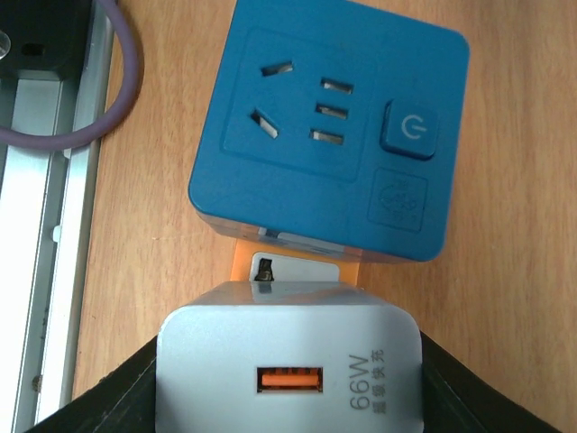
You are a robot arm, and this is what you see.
[request] From where this photo was taken, how far away is the orange power strip at pixel <242, 263>? Round it.
[reply] That's 0.14 m.
[request] From where this photo was taken, how far away is the point at <137, 407>? Round it.
[reply] That's 0.06 m.
[request] From where this photo was taken, how far away is the blue cube adapter at pixel <329, 135>? Round it.
[reply] That's 0.08 m.
[request] From where this photo was taken, how far away is the aluminium rail at pixel <54, 226>? Round it.
[reply] That's 0.17 m.
[request] From where this photo was taken, how far away is the point at <375, 95>? Round it.
[reply] That's 0.08 m.
[request] From where this photo was taken, how far away is the point at <363, 69>? Round it.
[reply] That's 0.08 m.
